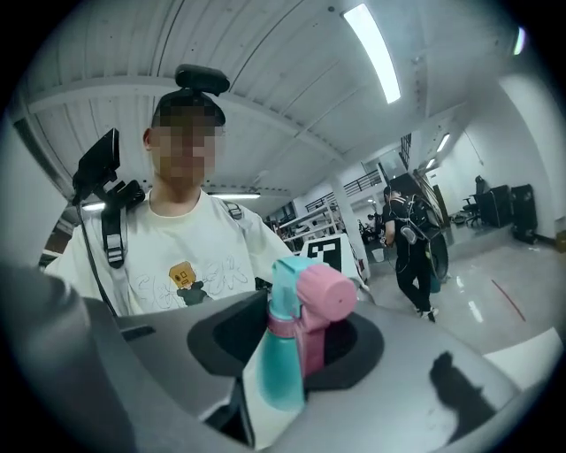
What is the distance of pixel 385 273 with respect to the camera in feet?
7.588

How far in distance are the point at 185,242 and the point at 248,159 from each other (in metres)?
2.435

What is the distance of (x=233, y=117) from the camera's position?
1.349m

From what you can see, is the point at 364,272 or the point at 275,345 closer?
the point at 275,345

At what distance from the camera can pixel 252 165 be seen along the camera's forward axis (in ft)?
8.040

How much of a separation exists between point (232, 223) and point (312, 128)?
2.304m

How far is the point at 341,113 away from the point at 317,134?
552 millimetres

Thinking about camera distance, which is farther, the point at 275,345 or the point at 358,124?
the point at 358,124

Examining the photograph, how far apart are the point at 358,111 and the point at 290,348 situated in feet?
8.864

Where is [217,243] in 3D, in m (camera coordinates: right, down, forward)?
(-0.150, 0.036, 0.271)

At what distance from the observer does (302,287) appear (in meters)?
0.075

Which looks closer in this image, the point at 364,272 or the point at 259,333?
the point at 259,333

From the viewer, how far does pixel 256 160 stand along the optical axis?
2.324 m

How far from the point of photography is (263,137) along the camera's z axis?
6.015ft

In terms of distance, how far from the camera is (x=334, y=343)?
0.226 ft

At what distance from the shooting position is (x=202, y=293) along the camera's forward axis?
219 millimetres

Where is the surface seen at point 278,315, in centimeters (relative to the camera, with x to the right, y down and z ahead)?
(-0.6, 6.7, 9.1)
